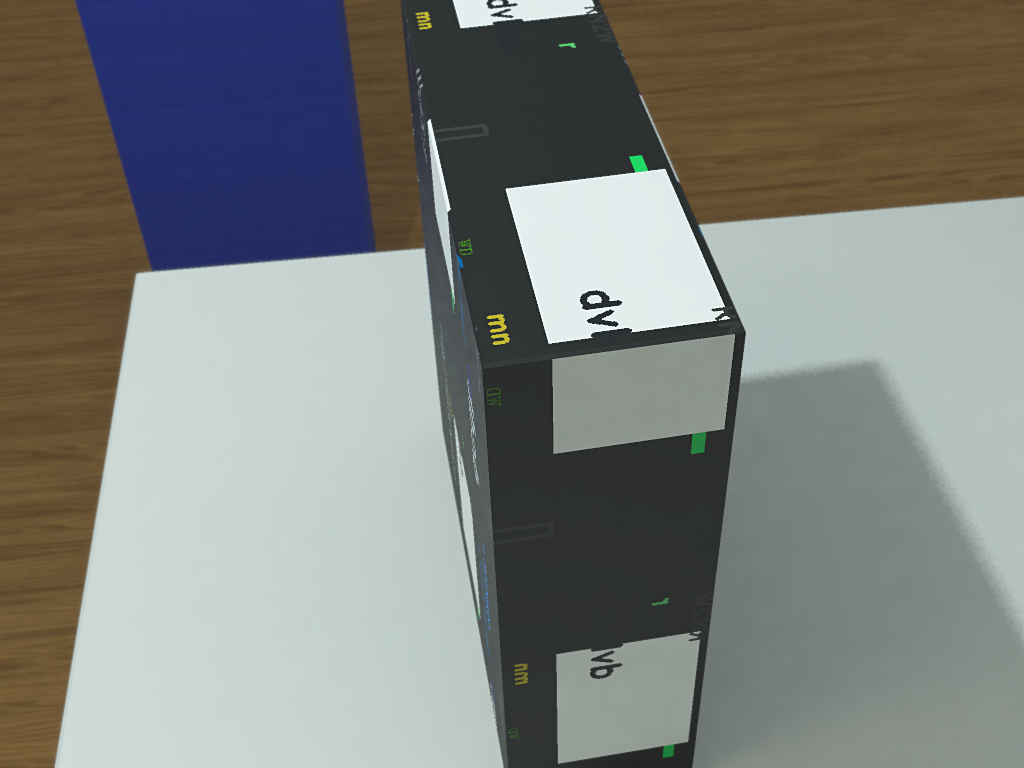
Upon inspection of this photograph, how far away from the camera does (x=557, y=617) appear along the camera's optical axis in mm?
350

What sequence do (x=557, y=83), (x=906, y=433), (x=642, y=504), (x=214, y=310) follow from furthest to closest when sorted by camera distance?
(x=214, y=310)
(x=906, y=433)
(x=557, y=83)
(x=642, y=504)

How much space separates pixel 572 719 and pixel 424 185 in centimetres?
16.8

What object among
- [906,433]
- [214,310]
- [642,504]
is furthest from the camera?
[214,310]

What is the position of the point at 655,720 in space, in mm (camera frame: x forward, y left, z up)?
(395, -43, -100)

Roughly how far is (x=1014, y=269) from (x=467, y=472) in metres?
0.32

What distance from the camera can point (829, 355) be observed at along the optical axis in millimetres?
558

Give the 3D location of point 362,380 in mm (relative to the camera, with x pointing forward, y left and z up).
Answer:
(556, 63, 1)

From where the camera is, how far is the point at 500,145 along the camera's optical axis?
0.34 metres

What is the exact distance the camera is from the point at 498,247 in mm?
312

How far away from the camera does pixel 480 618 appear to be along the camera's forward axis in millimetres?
440

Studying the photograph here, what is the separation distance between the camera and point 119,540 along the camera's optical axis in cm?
49.8

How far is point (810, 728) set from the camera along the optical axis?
0.43 m

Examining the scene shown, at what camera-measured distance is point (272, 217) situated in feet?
5.70

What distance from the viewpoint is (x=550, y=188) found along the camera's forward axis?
0.33 m

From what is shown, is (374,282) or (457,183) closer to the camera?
(457,183)

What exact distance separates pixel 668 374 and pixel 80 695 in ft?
0.86

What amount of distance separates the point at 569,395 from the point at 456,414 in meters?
0.12

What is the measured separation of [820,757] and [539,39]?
241 mm

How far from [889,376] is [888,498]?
67 mm

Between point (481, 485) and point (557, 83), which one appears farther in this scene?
point (557, 83)

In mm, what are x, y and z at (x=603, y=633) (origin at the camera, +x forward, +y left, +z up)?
(359, -25, -68)

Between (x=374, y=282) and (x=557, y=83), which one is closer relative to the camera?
(x=557, y=83)
